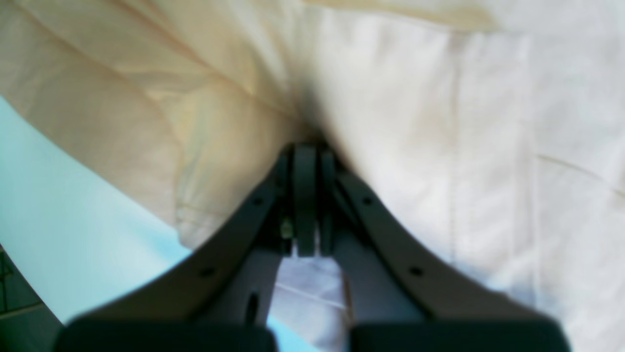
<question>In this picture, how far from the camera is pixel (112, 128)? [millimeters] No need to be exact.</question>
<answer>Approximately 161 mm</answer>
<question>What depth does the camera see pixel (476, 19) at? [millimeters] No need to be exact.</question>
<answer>Approximately 113 mm</answer>
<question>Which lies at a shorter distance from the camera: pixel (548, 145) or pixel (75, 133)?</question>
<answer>Pixel (548, 145)</answer>
